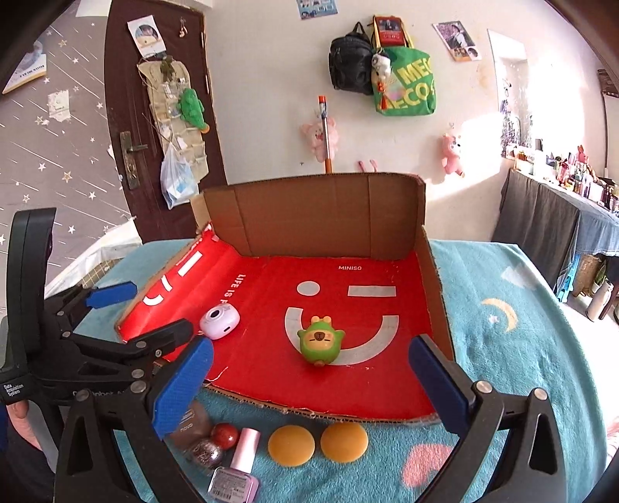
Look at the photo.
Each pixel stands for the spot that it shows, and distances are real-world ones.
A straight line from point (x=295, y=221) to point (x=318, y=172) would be 1090 millimeters long.
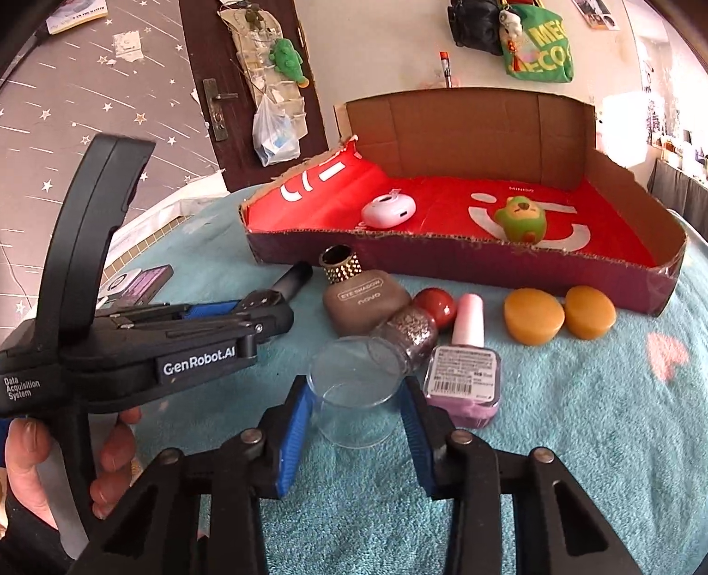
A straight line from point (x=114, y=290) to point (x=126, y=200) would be 363 millimeters long.
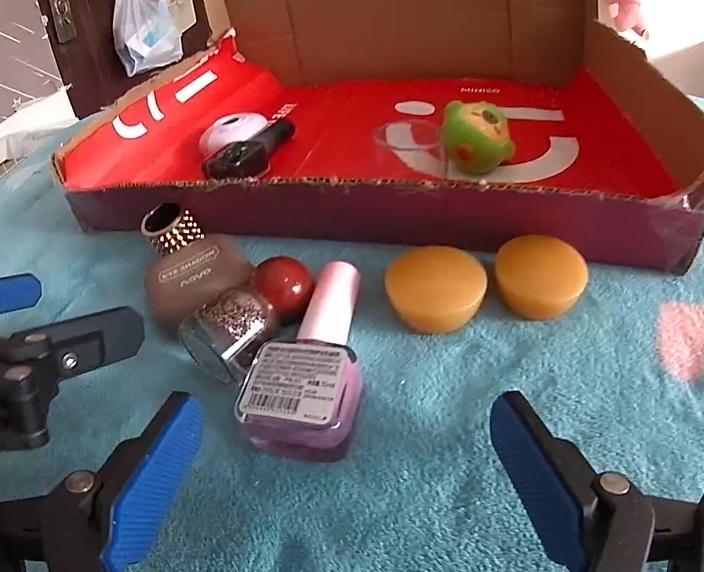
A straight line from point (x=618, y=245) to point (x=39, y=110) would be 962 millimeters long.
